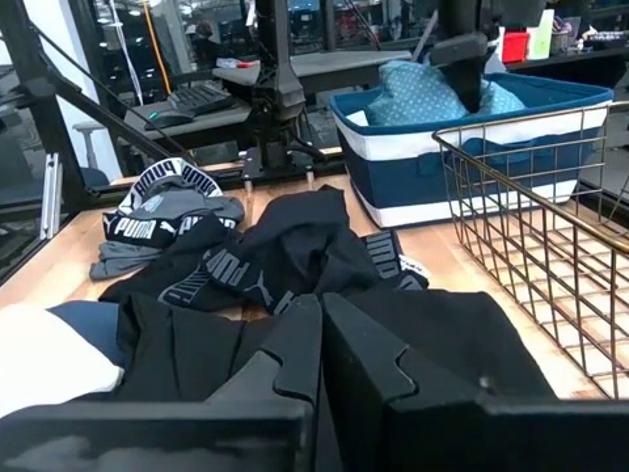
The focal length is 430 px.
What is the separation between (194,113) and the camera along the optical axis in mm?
1170

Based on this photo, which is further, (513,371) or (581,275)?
(581,275)

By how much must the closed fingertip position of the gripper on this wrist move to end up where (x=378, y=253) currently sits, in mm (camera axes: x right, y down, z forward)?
(57, -2, 302)

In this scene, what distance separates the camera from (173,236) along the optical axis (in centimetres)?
52.1

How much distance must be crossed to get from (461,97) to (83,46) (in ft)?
11.923

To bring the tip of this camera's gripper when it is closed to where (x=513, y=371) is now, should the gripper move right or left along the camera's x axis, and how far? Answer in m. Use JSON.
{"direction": "right", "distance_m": 0.098}

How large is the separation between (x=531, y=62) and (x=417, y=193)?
2.328m

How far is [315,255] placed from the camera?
0.388 m

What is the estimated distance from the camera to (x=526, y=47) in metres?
2.374

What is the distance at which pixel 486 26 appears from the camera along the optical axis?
492 mm

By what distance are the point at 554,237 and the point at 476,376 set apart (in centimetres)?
31.4

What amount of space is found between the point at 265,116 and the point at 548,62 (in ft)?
7.481

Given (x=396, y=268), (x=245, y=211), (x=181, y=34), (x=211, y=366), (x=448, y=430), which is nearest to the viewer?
(x=448, y=430)

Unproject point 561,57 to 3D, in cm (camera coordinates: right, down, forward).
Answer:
(135.5, -98.5, 241.6)

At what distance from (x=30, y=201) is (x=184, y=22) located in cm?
300.3

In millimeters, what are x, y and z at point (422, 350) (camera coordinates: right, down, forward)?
(61, 65, 245)

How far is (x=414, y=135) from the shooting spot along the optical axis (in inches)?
17.58

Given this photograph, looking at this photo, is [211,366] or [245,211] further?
[245,211]

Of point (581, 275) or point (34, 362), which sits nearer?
point (34, 362)

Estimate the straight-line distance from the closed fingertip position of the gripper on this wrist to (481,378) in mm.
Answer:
149

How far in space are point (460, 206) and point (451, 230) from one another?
0.138 feet

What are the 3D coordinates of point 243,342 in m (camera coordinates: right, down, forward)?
(-0.052, 0.077, 0.302)

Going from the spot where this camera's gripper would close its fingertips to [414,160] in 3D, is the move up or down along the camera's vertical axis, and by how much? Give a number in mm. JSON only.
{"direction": "up", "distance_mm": 100}

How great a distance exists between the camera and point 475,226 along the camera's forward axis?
469 millimetres

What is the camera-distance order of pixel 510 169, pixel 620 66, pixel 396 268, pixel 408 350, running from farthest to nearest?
pixel 620 66 → pixel 510 169 → pixel 396 268 → pixel 408 350

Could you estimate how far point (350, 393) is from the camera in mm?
77

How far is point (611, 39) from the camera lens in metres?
2.490
